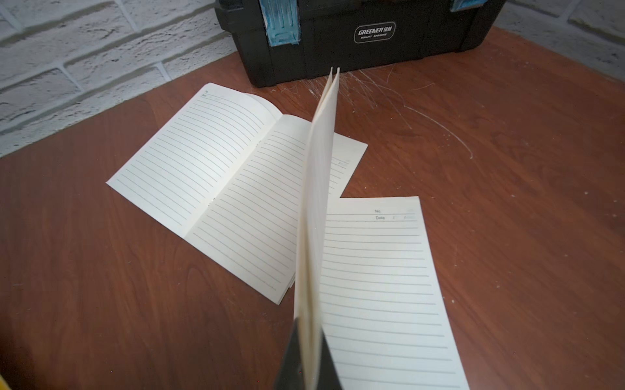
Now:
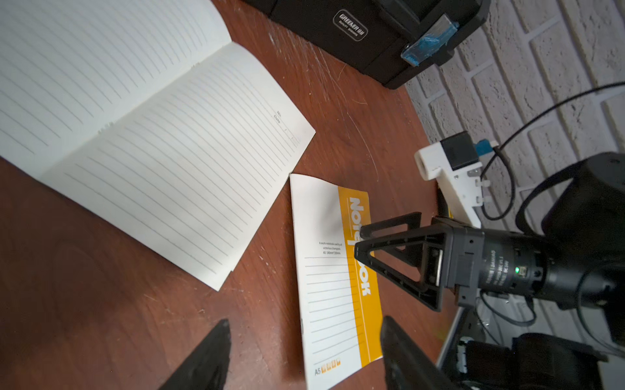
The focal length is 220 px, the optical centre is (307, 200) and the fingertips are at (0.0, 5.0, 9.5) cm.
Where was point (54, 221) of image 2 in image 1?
[188, 259]
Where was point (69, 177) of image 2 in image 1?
[194, 235]
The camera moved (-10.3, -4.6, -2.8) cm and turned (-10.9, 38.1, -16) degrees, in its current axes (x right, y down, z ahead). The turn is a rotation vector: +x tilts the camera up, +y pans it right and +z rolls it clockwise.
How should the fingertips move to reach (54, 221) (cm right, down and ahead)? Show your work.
Match in image 1: (188, 259)
Lens distortion: small
Without the rotation = (188, 259) rotated by (10.9, -38.1, 16) degrees = (-213, 145)
Shift in x = -213 - 54 = -267 px
Pixels from centre = -213 - 307 = -520 px
Depth = (focal length · move right - pixels from centre · move ahead) / shift = (220 · (-10.3) - (-520) · (-2.8)) / (-267) = (-2266 - 1456) / (-267) = -3722 / (-267) = 13.9 cm
Right of the camera ≈ -16.1 cm
Down from the camera ≈ 1.2 cm
From the fingertips = (right, down, depth) - fingertips = (-16.1, 1.2, 13.9) - (0.0, 5.0, 9.5) = (-16.1, -3.8, 4.4) cm
Is that point where the fingertips would close? no
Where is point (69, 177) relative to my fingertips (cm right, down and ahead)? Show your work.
Match in image 1: (194, 235)
Lens distortion: small
Without the rotation = (194, 235) rotated by (10.9, -38.1, 16) degrees = (-177, 99)
Shift in x = -177 - 69 = -246 px
Pixels from centre = -177 - 307 = -484 px
Depth = (focal length · move right - pixels from centre · move ahead) / shift = (220 · (-10.3) - (-484) · (-2.8)) / (-246) = (-2266 - 1355.2) / (-246) = -3621.2 / (-246) = 14.7 cm
Right of the camera = (x - centre x) · depth / focal length = (69 - 307) · 14.7 / 220 = -15.9 cm
Down from the camera = (y - centre y) · depth / focal length = (177 - 200) · 14.7 / 220 = -1.5 cm
From the fingertips = (right, down, depth) - fingertips = (-15.9, -1.5, 14.7) - (0.0, 5.0, 9.5) = (-15.9, -6.5, 5.2) cm
Is that point where the fingertips would close? no
